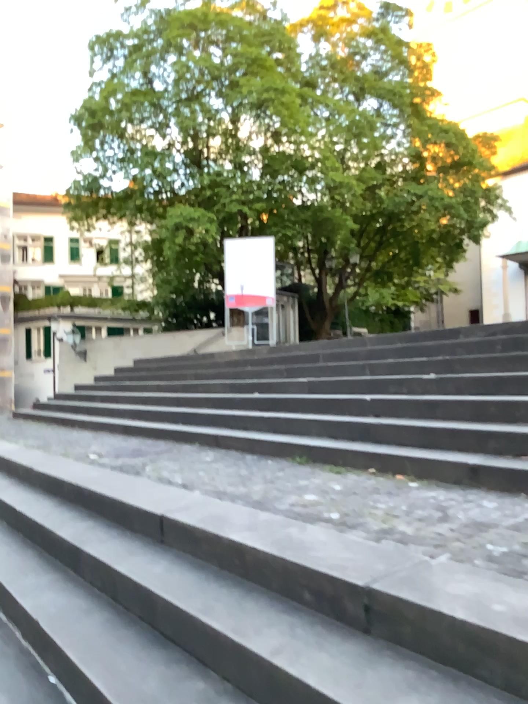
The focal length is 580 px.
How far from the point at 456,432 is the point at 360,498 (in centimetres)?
108

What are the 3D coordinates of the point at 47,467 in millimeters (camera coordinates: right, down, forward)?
(-1532, 873, 4117)

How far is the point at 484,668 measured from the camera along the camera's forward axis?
1.45 metres

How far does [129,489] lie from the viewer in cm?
325

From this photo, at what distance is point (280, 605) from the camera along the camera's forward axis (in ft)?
6.64

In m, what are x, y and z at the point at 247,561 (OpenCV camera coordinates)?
(-0.06, 0.82, 2.21)

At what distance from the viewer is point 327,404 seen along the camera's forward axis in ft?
16.2

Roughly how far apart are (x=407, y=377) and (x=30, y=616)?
3259 millimetres

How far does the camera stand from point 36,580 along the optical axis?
8.59 ft

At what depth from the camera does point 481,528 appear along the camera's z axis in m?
2.35

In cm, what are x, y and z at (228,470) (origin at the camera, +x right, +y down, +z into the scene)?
(-22, 78, 361)

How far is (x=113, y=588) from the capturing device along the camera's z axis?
249cm

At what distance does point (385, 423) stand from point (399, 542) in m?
2.09

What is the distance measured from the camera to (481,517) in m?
2.53

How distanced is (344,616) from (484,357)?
300 centimetres

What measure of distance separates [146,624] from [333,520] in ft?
2.80

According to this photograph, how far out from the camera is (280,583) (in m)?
2.08
